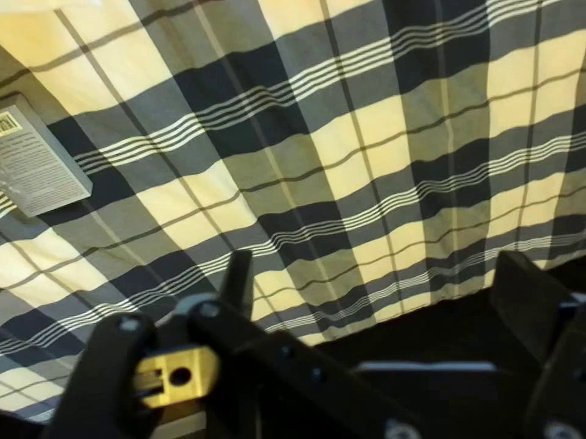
Range to the spot at (516, 163)?
91.4 cm
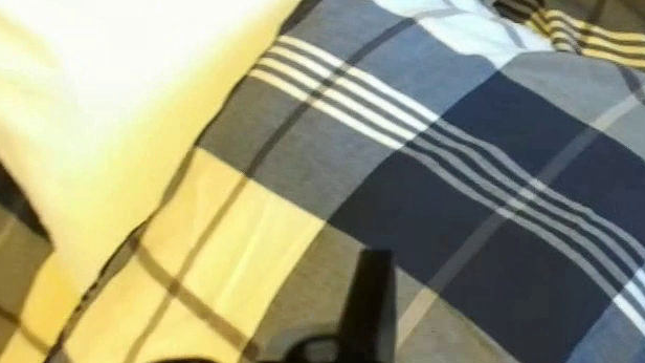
Range to the spot at (418, 148)?
42.3 cm
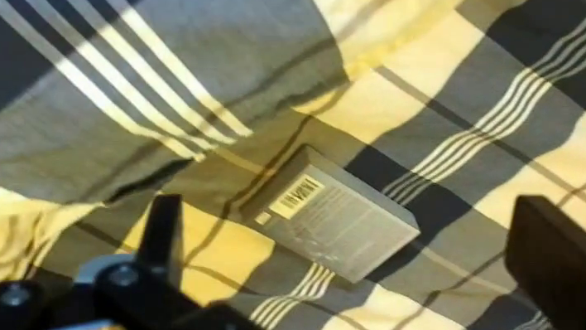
Range to the spot at (374, 226)?
67.7 cm
